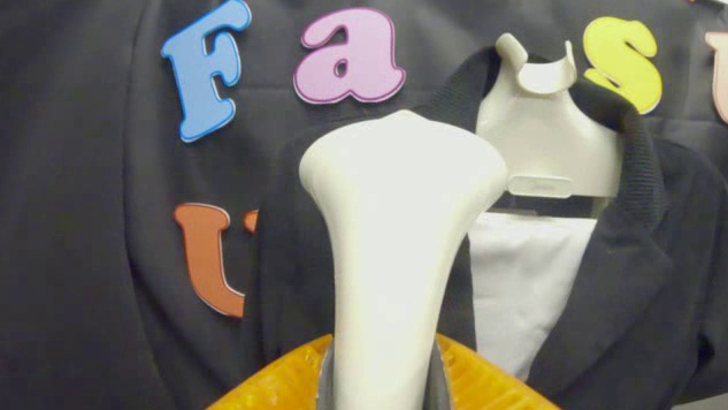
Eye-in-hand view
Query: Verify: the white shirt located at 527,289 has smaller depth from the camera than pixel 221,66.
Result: Yes
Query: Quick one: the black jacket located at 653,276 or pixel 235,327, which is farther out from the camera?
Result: Pixel 235,327
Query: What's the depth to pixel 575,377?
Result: 0.203 metres
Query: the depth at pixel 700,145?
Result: 0.515 metres
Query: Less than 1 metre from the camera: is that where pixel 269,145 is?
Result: Yes
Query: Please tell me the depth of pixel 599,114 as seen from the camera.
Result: 0.234 metres
